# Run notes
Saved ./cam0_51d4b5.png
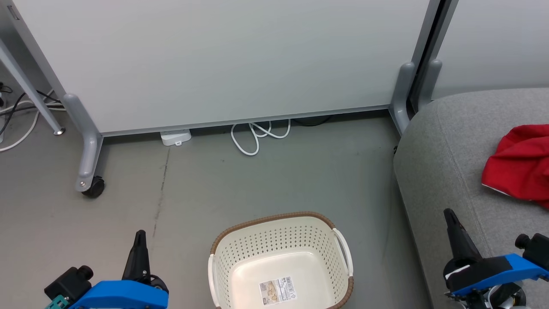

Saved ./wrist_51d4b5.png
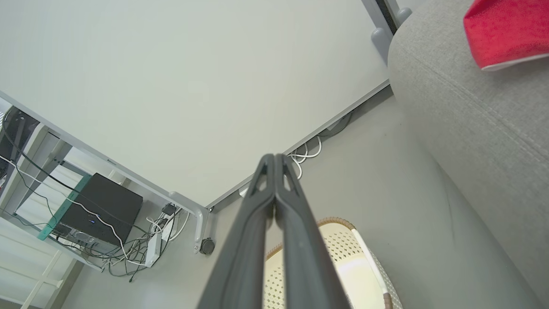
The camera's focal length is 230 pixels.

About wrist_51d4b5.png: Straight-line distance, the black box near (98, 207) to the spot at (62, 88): 1.414 metres.
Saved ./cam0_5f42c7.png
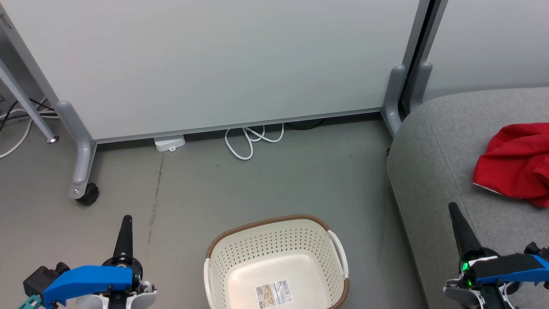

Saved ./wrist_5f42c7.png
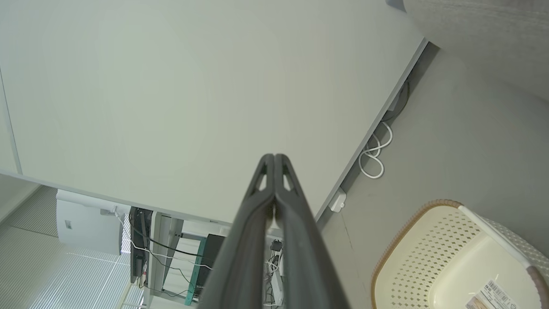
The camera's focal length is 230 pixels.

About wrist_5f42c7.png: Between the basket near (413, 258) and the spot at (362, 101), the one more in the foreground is the basket near (413, 258).
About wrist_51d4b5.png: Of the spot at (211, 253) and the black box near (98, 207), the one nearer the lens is the spot at (211, 253).
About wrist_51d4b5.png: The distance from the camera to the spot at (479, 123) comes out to 0.214 metres.
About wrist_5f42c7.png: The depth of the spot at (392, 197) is 0.712 metres.
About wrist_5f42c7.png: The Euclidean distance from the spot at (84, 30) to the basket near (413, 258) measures 0.976 metres.
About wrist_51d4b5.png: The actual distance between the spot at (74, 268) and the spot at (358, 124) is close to 3.039 metres.
